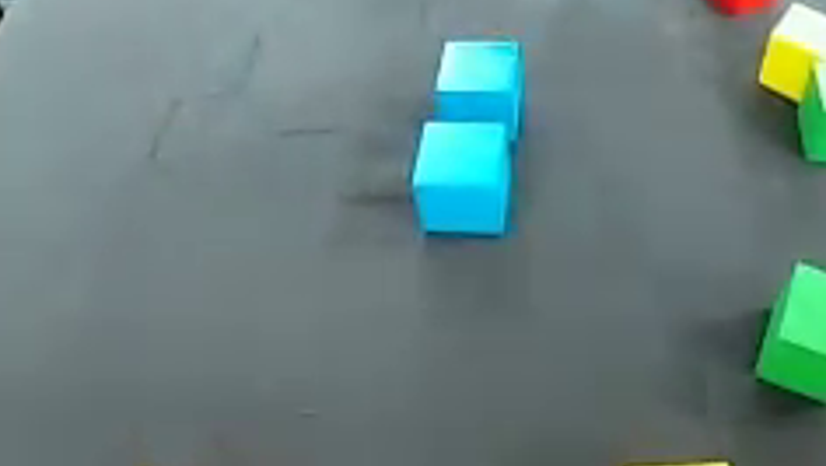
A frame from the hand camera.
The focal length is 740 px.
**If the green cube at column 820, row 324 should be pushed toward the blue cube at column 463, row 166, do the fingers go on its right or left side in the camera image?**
right

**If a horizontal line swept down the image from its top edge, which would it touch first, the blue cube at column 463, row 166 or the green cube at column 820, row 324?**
the blue cube

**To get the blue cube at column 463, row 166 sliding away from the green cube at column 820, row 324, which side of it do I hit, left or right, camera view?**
right

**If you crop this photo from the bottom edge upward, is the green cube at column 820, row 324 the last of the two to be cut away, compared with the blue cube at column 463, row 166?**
no

